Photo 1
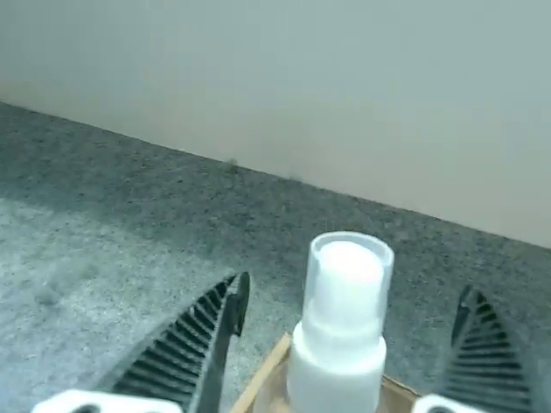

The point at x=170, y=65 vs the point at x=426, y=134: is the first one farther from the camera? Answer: yes
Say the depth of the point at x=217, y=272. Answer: 10.5in
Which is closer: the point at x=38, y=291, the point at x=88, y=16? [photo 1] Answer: the point at x=38, y=291
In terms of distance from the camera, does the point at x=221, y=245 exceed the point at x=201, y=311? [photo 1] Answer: yes
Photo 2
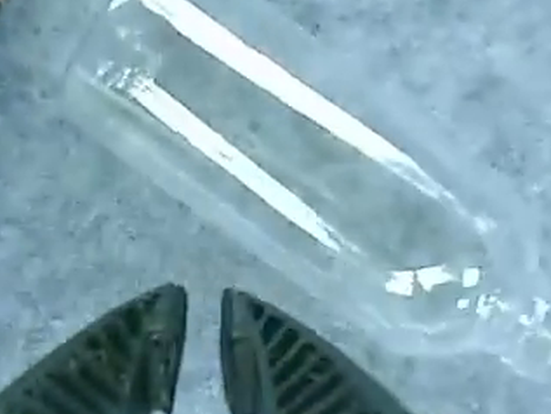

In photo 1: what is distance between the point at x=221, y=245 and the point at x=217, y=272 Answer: 1.0in
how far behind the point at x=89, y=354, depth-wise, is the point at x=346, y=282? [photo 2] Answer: 2.8in
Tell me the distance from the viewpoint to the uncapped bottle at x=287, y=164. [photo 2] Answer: 6.9in
